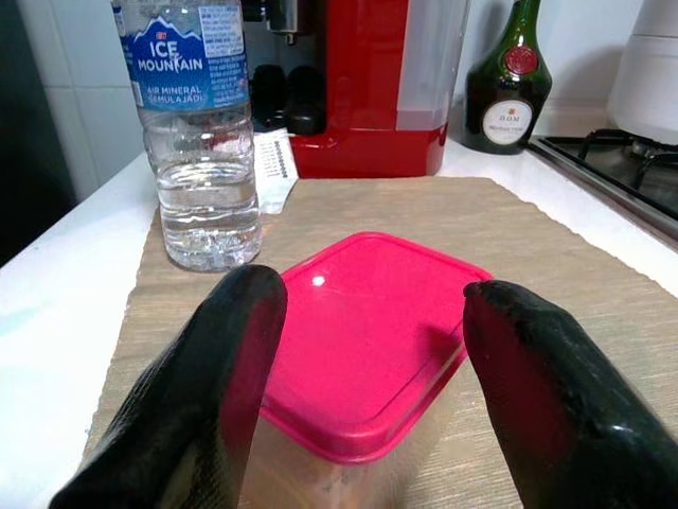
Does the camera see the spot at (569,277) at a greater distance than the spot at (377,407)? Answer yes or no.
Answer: Yes.
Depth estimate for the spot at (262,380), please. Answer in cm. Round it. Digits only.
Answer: 9
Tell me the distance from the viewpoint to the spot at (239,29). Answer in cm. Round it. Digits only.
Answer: 22
